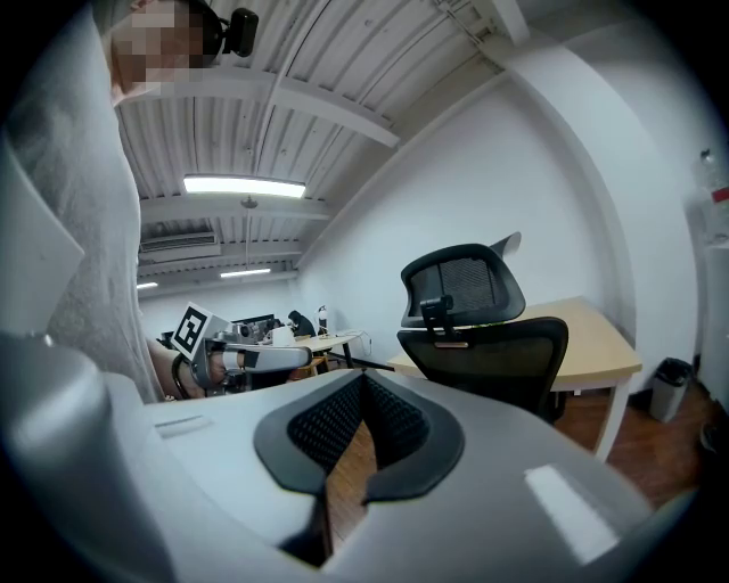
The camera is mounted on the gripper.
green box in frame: false
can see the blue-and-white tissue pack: false
the chair seen at (485, 342) z distance from camera: 0.34 m
